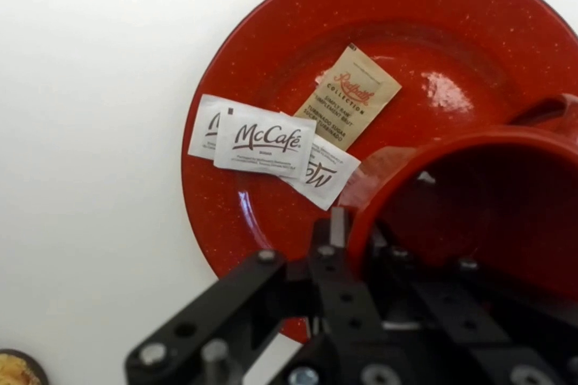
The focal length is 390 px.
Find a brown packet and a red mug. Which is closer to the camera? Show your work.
Brown packet: at (354, 92), depth ≈ 25.4 cm
Red mug: at (496, 195), depth ≈ 19.6 cm
Depths: 19.6 < 25.4
Answer: red mug
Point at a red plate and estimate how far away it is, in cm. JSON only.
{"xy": [479, 56], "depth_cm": 24.2}
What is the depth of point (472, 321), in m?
0.091
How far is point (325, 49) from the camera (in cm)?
24.9
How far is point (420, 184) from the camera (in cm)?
20.6
